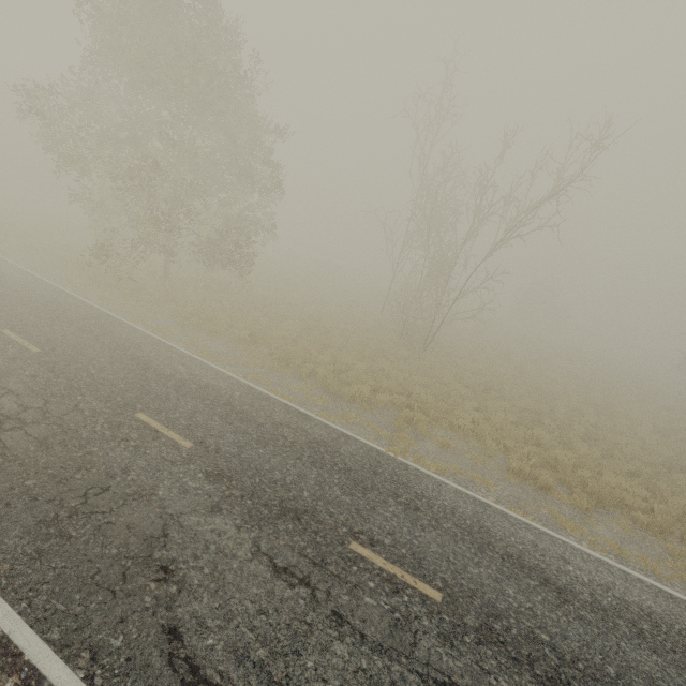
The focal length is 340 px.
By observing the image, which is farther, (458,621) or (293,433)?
(293,433)

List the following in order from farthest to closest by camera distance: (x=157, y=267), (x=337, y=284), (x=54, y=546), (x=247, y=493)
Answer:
(x=337, y=284)
(x=157, y=267)
(x=247, y=493)
(x=54, y=546)

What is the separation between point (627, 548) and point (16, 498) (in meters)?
13.6

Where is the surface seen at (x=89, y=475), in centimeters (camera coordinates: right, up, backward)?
(-473, -247, -640)

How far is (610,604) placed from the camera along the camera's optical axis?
22.6ft

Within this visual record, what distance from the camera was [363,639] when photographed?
5039mm

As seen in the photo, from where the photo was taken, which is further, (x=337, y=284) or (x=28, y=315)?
(x=337, y=284)

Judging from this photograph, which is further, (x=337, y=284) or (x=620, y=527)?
(x=337, y=284)

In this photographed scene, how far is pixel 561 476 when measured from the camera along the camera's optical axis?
1127cm

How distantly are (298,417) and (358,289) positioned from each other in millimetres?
28117

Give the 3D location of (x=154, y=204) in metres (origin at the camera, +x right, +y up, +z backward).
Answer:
(-8.38, 6.18, -15.28)

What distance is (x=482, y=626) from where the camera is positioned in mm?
5684

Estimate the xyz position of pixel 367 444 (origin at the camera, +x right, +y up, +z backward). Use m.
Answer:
(0.70, -2.94, -9.97)

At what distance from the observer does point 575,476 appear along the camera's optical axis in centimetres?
1098

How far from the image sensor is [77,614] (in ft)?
14.7

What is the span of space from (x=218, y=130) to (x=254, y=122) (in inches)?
78.4

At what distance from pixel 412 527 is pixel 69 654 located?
18.8 feet

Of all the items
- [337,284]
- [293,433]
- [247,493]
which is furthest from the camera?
[337,284]

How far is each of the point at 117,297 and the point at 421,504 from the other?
1588 cm

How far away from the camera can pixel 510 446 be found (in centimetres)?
1241

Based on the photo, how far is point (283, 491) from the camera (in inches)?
286

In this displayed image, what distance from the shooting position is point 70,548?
518 cm
